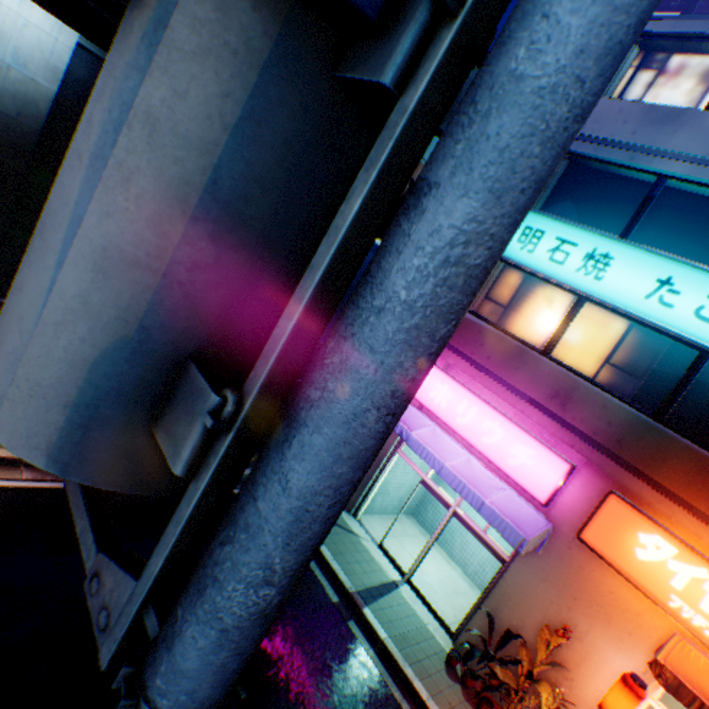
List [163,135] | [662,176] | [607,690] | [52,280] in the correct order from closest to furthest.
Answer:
[163,135] → [52,280] → [607,690] → [662,176]

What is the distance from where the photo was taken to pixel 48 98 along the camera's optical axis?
17.5 meters

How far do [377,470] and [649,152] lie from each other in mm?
10251

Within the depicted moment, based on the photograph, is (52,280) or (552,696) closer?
(52,280)

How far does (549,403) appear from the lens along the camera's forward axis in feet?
32.8

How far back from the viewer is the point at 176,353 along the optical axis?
1217 mm

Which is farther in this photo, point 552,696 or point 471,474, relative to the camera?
point 471,474

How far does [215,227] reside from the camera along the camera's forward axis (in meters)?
1.14

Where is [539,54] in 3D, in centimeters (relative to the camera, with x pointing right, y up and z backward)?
(28, 46, -71)

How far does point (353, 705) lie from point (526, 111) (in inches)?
384

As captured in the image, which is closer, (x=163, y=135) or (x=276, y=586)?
(x=276, y=586)

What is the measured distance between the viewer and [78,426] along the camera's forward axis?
1.23 m

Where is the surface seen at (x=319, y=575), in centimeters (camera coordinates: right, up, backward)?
(-77, -519, -1064)

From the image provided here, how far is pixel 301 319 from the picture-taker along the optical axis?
1.04 metres

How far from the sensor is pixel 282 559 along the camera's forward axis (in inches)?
34.6

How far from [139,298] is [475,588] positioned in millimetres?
14604

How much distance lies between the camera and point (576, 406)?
377 inches

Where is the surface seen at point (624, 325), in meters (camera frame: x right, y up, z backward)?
(6.05, 0.62, -9.91)

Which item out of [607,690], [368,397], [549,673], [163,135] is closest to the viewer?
[368,397]

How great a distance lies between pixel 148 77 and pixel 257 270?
470 mm

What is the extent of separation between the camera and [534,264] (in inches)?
434

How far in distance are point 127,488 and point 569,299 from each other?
37.4 ft

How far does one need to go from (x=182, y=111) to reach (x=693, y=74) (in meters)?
13.6
